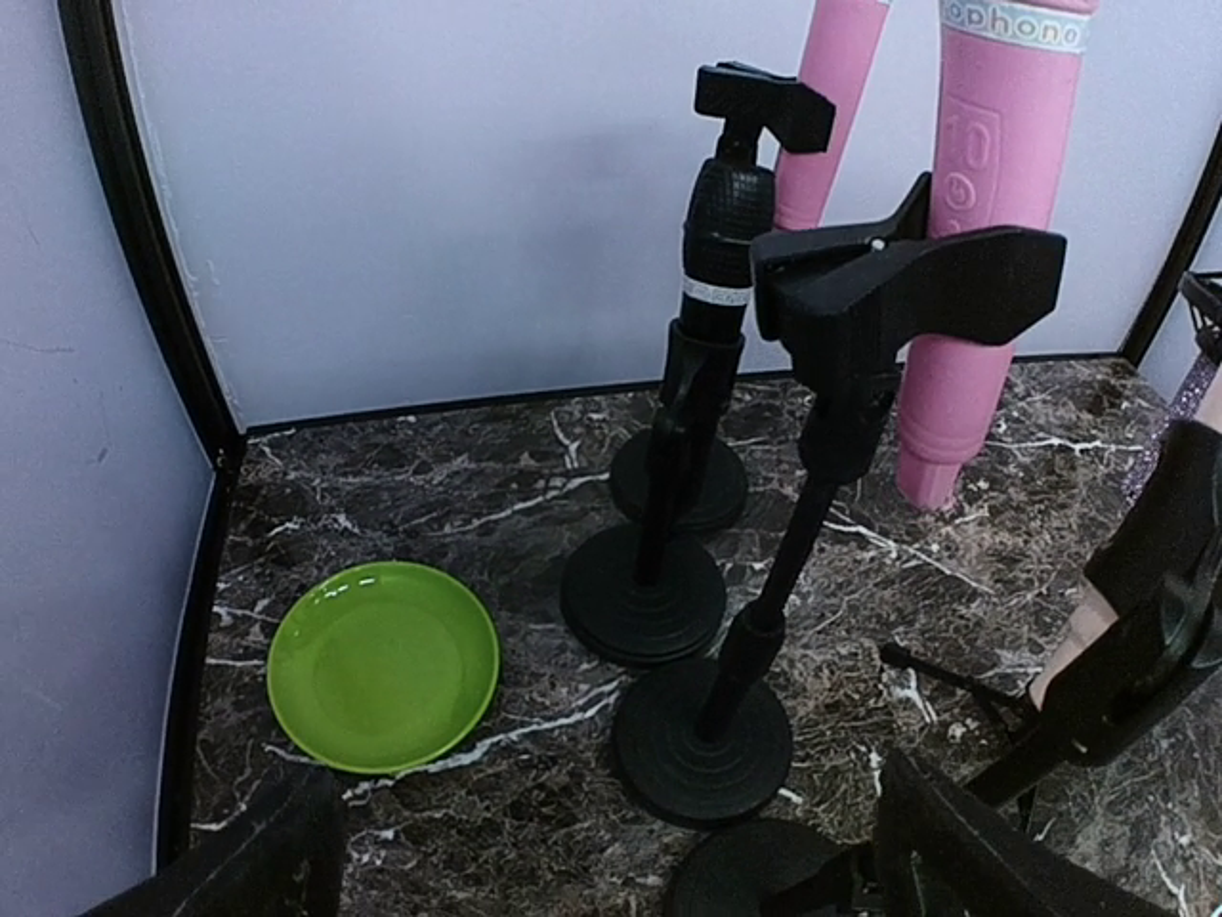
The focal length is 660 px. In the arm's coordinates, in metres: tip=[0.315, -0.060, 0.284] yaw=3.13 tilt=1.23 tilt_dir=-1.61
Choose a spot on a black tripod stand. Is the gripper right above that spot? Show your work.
Black tripod stand: pixel (701, 744)
Where the gripper would land: below the picture
Offset right in the picture ≈ 0.070 m
Offset up in the picture ≈ 0.112 m
Picture right, in the arm's axes = (cos(yaw), sin(yaw)) = (cos(3.13), sin(3.13)) = (-1.000, 0.012)
Picture up, in the arm's axes = (-sin(yaw), cos(yaw)) = (-0.012, -1.000)
Move = offset right * picture right + offset up * picture up = 0.070 * (-1.000, 0.012) + 0.112 * (-0.012, -1.000) = (-0.071, -0.111) m
Goal = tip + move = (0.315, -0.060) + (-0.071, -0.111) = (0.244, -0.171) m
Distance to move = sqrt((-0.071)^2 + (-0.111)^2) = 0.132 m
Lined up (within 0.02 m)? 0.132 >= 0.02, so no
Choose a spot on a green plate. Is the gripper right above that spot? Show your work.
Green plate: pixel (384, 660)
Where the gripper would land: below the picture
Offset right in the picture ≈ -0.125 m
Offset up in the picture ≈ 0.168 m
Picture right, in the arm's axes = (cos(yaw), sin(yaw)) = (cos(3.13), sin(3.13)) = (-1.000, 0.012)
Picture up, in the arm's axes = (-sin(yaw), cos(yaw)) = (-0.012, -1.000)
Move = offset right * picture right + offset up * picture up = -0.125 * (-1.000, 0.012) + 0.168 * (-0.012, -1.000) = (0.123, -0.170) m
Goal = tip + move = (0.315, -0.060) + (0.123, -0.170) = (0.438, -0.230) m
Distance to move = sqrt(0.123^2 + (-0.170)^2) = 0.210 m
Lined up (within 0.02 m)? 0.210 >= 0.02, so no
